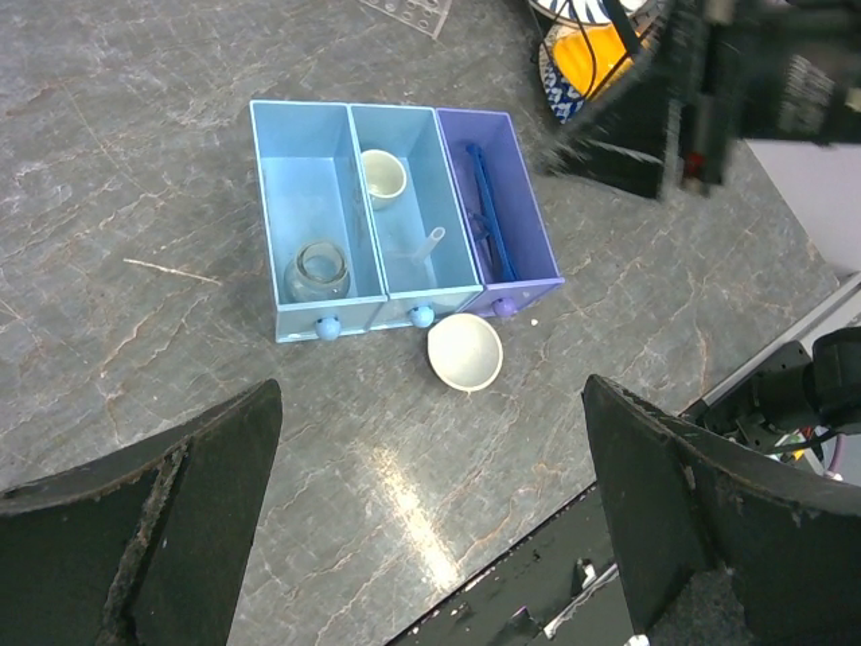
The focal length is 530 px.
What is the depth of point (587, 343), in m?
0.510
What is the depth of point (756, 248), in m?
0.650
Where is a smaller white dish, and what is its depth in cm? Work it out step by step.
Pixel: (464, 346)
Edge pixels: (448, 317), (483, 388)
Span in the image = sqrt((483 - 448)**2 + (388 - 317)**2) = 79 px
Actual span ~ 6.6 cm
Distance = focal length * actual span / span in the image = 530 * 6.6 / 79 = 44.3 cm
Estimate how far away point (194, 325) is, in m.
0.388
